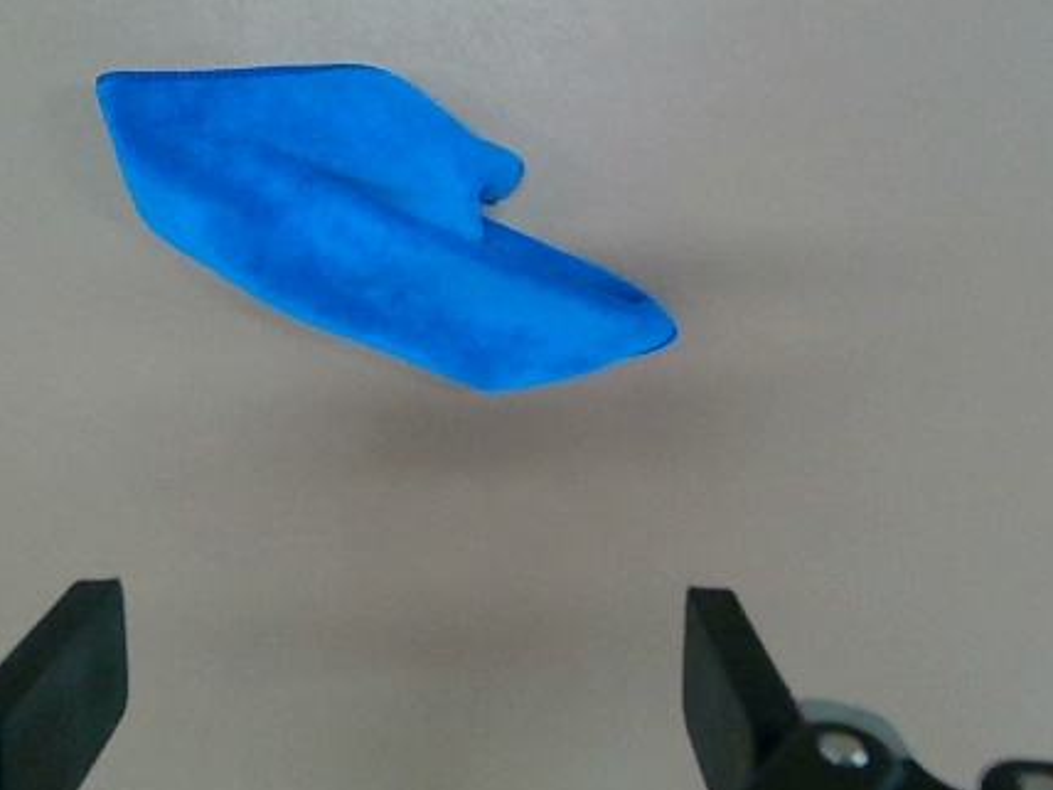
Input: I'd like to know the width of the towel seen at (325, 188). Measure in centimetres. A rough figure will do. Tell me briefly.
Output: To fit around the towel seen at (325, 188), the fingers should spread 14 centimetres.
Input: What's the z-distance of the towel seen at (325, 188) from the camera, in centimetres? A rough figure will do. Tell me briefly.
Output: From the viewpoint of this photo, the towel seen at (325, 188) is 52 centimetres away.
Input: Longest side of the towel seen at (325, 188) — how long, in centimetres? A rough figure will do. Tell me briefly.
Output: The length of the towel seen at (325, 188) is about 30 centimetres.
